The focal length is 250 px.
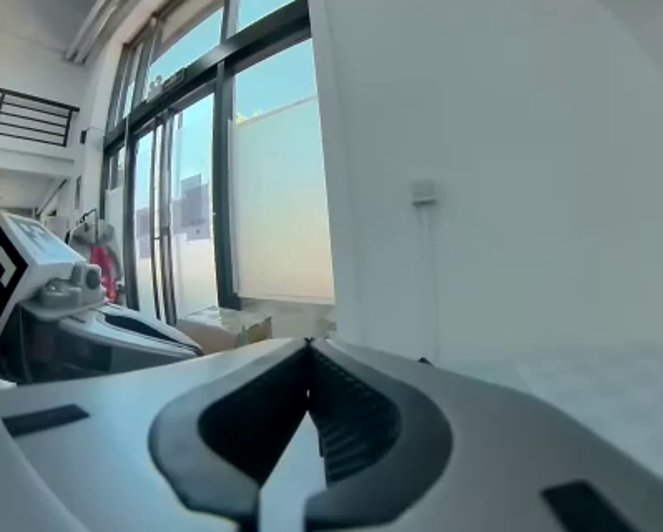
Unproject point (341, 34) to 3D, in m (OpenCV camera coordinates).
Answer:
(0.061, -1.016, 0.824)

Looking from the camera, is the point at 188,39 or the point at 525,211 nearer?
the point at 525,211

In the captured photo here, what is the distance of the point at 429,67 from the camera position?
0.73 m

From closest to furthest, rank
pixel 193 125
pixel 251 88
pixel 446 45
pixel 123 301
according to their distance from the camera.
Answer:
pixel 446 45 → pixel 251 88 → pixel 193 125 → pixel 123 301

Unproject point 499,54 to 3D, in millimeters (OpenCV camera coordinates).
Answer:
(638, -734, 620)

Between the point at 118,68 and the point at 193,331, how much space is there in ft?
13.45

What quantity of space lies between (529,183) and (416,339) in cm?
65.8

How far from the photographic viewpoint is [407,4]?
693mm

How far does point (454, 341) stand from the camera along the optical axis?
0.84 metres

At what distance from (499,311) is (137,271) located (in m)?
2.86

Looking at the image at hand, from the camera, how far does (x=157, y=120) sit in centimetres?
180.5

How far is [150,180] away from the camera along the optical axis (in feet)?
6.17

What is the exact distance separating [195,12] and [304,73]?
2.08 metres

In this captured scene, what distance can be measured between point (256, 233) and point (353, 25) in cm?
126.6

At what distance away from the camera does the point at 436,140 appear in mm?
777

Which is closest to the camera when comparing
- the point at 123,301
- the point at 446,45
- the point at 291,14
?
the point at 446,45

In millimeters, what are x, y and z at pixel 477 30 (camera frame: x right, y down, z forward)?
(586, -858, 625)

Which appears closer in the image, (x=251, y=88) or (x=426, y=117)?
(x=426, y=117)

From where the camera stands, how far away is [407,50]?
74.4 centimetres

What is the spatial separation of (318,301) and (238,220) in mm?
753

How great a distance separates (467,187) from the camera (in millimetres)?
763

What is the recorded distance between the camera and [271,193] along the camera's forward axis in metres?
1.45

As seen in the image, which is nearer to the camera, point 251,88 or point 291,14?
point 291,14
